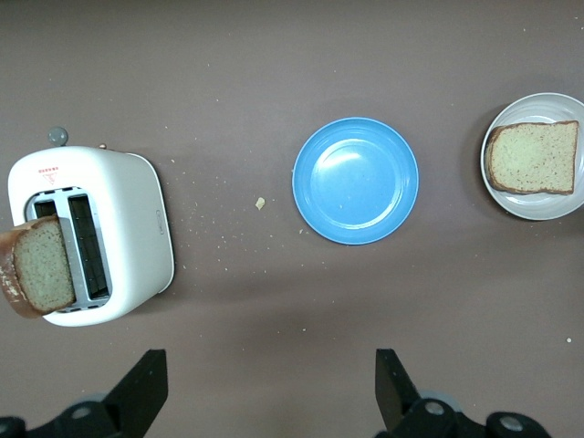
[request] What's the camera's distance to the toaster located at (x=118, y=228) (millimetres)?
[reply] 428 mm or so.
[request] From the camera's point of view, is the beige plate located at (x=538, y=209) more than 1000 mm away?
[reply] No.
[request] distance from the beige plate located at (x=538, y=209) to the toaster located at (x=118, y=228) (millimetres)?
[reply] About 630 mm, straight-line.
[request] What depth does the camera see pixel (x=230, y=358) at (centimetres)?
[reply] I'd estimate 60.5 cm.
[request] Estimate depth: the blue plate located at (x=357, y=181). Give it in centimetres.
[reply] The blue plate located at (x=357, y=181) sits about 57.1 cm away.
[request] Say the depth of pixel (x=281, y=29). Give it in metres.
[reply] The camera is 0.558 m from pixel (x=281, y=29).
